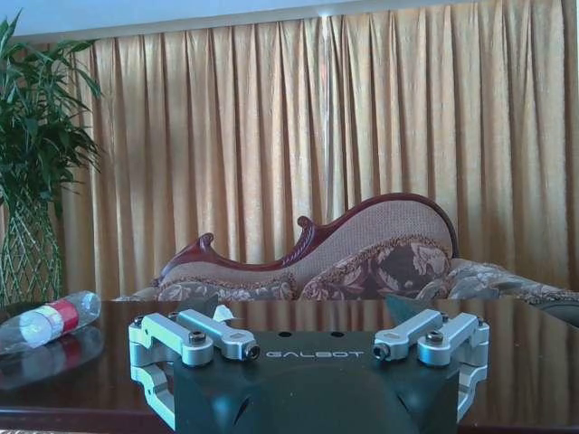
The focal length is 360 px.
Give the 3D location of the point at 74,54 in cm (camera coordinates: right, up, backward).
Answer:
(-158.2, 123.6, -262.8)

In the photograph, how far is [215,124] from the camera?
2.569 meters

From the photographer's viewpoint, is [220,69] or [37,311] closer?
[37,311]

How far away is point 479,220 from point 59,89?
9.303 ft

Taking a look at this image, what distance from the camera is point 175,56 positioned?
2582 millimetres

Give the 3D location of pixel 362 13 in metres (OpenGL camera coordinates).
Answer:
(0.534, 1.441, -2.451)

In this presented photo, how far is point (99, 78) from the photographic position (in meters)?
2.637

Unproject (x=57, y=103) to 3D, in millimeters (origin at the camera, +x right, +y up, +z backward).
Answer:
(-1369, 696, -2103)

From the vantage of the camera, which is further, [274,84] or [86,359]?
[274,84]

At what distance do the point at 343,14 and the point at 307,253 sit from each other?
67.62 inches

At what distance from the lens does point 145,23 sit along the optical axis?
2416mm

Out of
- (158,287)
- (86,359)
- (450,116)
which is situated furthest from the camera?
(450,116)

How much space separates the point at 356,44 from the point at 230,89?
0.945m

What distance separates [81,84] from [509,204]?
3.185 m

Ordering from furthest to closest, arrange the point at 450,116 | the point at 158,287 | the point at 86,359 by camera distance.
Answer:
1. the point at 450,116
2. the point at 158,287
3. the point at 86,359

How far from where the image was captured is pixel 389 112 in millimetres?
2460

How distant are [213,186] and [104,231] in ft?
3.007

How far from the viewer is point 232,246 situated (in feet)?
8.451

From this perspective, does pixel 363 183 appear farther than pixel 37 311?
Yes

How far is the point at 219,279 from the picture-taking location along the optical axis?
1.875 meters

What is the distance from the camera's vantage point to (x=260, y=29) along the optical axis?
2.512 meters

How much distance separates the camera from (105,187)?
2670 mm

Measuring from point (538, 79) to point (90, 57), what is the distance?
3.196 m
